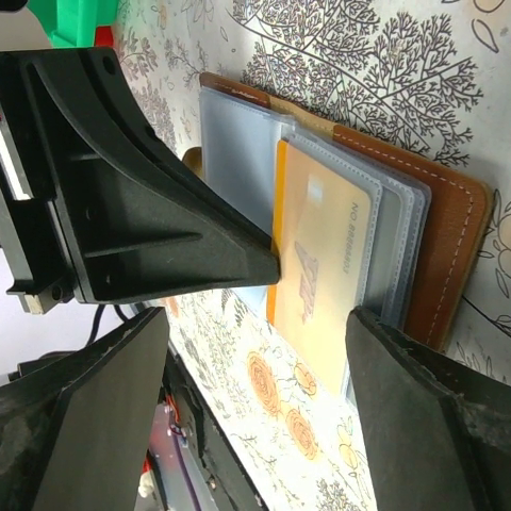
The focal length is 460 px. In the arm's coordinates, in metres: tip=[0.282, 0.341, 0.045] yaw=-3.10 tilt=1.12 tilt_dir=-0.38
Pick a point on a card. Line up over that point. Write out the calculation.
Card: at (325, 266)
Spot straight below the gripper: (332, 292)
Gap right in the image ~ -0.005 m
Gap up in the image ~ 0.008 m
Image right, in the arm's axes = (cos(yaw), sin(yaw)) = (cos(-3.10), sin(-3.10)) = (-0.999, -0.042)
Image up, in the arm's axes = (-sin(yaw), cos(yaw)) = (0.042, -0.999)
Move = gap right * image right + gap up * image up = -0.005 * (-0.999, -0.042) + 0.008 * (0.042, -0.999) = (0.005, -0.008) m
Target = tip + move = (0.282, 0.341) + (0.005, -0.008) = (0.287, 0.333) m
Distance to move = sqrt(0.005**2 + (-0.008)**2) = 0.009 m
Lined up already (within 0.02 m)? 0.009 < 0.02, so yes
